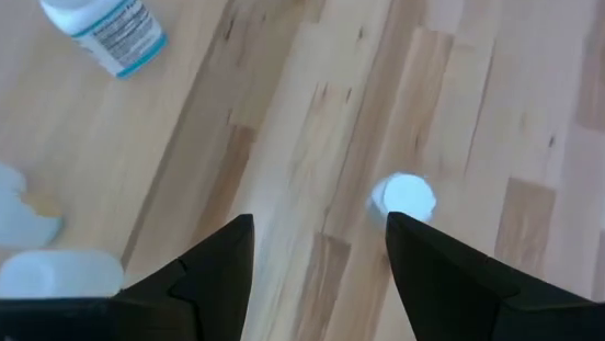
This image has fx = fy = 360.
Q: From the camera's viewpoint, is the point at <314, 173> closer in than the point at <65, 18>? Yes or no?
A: no
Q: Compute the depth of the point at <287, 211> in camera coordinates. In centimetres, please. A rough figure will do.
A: 37
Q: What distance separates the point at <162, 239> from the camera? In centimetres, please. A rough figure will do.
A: 37
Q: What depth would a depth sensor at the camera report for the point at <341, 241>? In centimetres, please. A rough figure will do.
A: 36
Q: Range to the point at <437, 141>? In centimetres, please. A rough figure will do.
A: 38
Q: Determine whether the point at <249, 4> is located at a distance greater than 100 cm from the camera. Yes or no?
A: no
